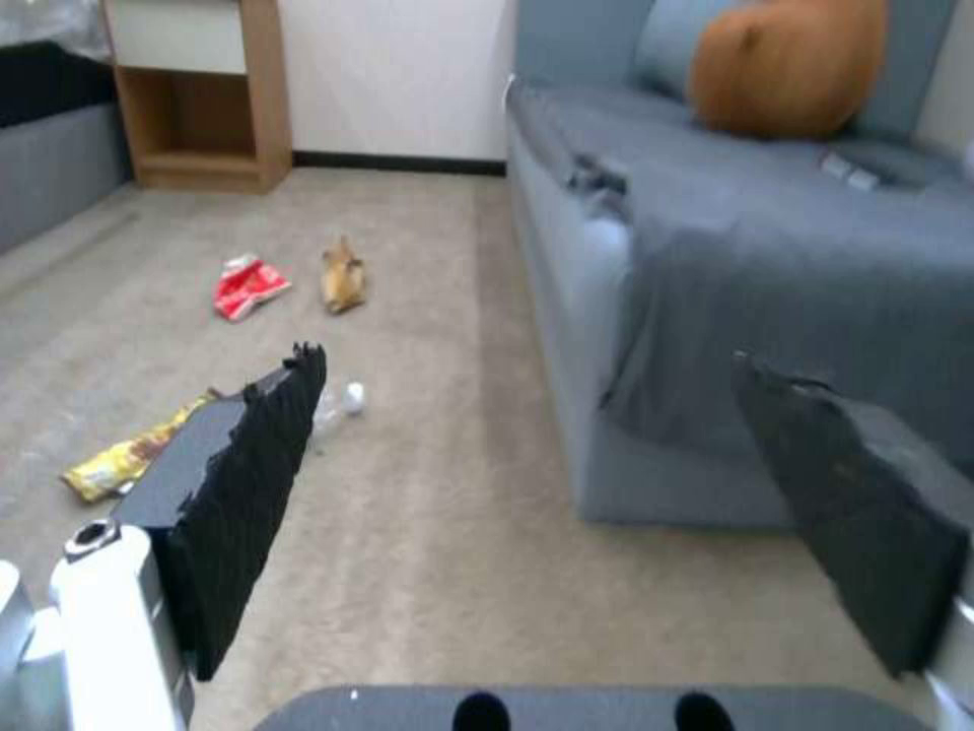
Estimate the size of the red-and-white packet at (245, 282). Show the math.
Physical size ≈ 14.4 cm
Endpoints: (214, 303), (271, 266)
Size in the image = √((271 - 214)² + (303 - 266)²) = 68 px
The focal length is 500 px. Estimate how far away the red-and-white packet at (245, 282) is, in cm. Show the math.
Depth = focal length × physical size / size in the image = 500 × 14.4 / 68 = 105.9 cm
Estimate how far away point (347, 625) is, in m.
0.51
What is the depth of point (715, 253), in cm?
44.6
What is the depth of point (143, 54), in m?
1.43
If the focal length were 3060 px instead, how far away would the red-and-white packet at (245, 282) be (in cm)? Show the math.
Depth = focal length × physical size / size in the image = 3060 × 14.4 / 68 = 648.0 cm
